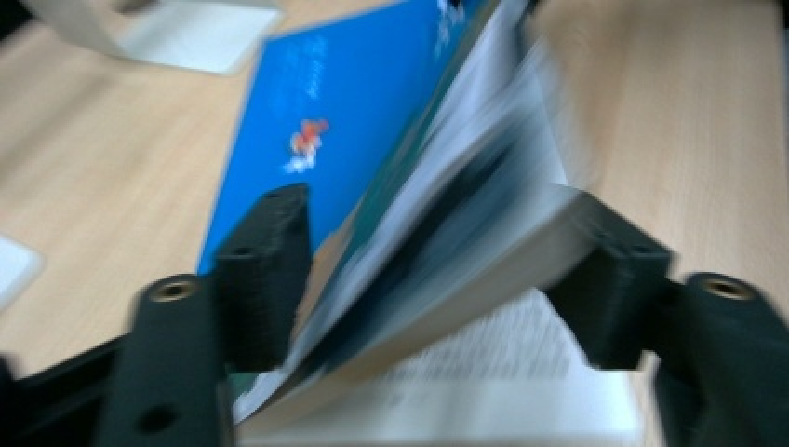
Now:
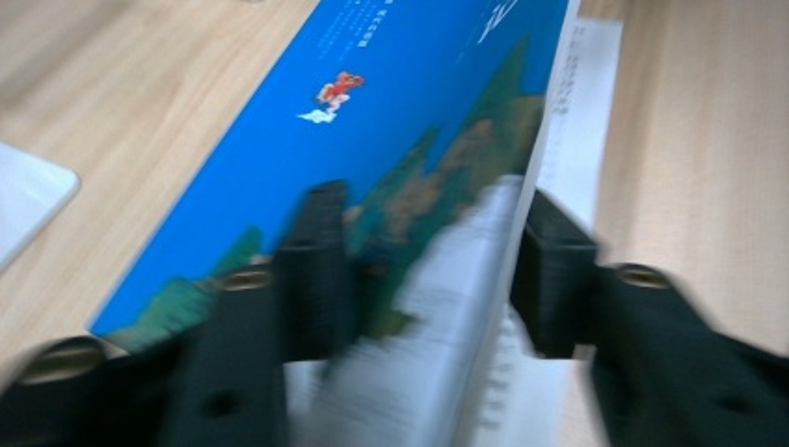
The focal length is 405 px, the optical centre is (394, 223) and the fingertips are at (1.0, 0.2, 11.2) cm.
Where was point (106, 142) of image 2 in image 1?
[70, 221]
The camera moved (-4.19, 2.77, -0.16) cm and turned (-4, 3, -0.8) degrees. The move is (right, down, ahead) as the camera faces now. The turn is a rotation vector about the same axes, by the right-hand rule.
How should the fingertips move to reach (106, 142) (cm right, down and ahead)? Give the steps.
Match in image 1: (70, 221)
Lens distortion: small
Without the rotation = (70, 221) rotated by (4, -3, 0.8) degrees = (33, 187)
Disparity in x = 33 - 106 = -73 px
Pixels from centre = 33 - 394 = -361 px
Depth = (focal length * move right - pixels from centre * move ahead) / disparity = (405 * (-4.19) - (-361) * (-0.16)) / (-73) = (-1696.95 - 57.76) / (-73) = -1754.71 / (-73) = 24.0 cm
Right of the camera ≈ -17.2 cm
Down from the camera ≈ -4.9 cm
From the fingertips = (right, down, depth) - fingertips = (-17.2, -4.9, 24.0) - (1.0, 0.2, 11.2) = (-18.2, -5.1, 12.8) cm
Between the fingers? no
